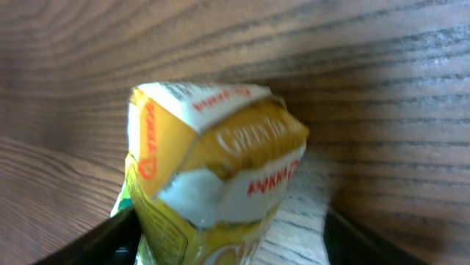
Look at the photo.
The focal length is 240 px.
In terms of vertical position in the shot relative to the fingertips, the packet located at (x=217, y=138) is further up.
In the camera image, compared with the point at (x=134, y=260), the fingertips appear higher.
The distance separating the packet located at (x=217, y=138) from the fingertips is 48 mm.
